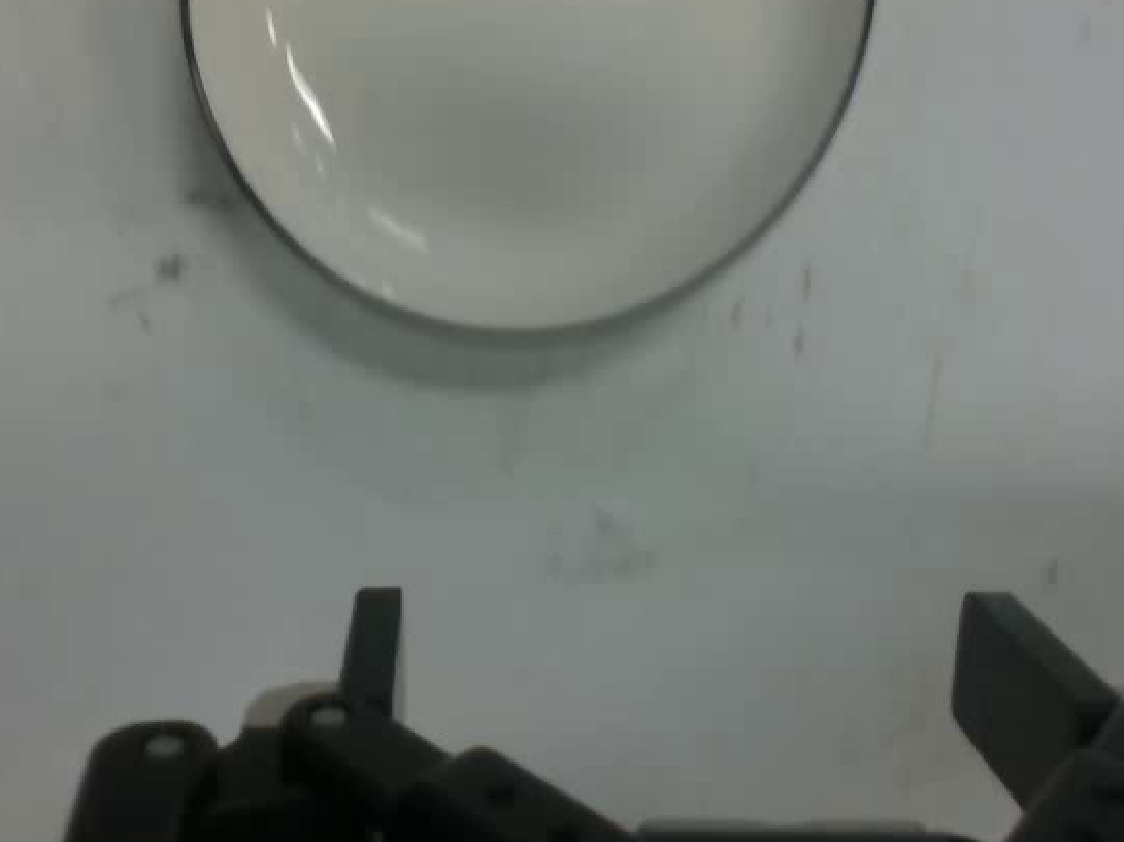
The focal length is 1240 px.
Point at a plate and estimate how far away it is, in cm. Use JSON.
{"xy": [524, 93], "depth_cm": 36.0}
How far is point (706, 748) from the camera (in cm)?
38.1
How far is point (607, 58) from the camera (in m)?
0.356
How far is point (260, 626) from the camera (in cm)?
39.3
